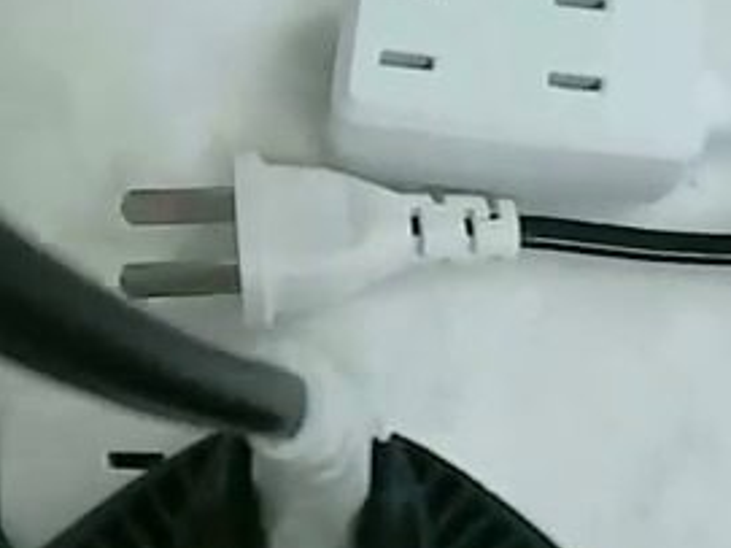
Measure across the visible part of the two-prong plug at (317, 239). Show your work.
Physical size ≈ 2.0 cm
Edge pixels: (305, 312), (330, 171)
Size in pixels = √((330 - 305)² + (312 - 171)²) = 143 px
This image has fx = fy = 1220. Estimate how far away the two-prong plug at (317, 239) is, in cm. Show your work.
Depth = focal length × physical size / size in pixels = 1220 × 2.0 / 143 = 17.1 cm
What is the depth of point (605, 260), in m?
0.174
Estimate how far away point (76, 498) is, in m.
0.169
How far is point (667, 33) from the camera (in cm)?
16.6
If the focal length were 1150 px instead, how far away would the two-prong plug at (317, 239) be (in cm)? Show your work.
Depth = focal length × physical size / size in pixels = 1150 × 2.0 / 143 = 16.1 cm
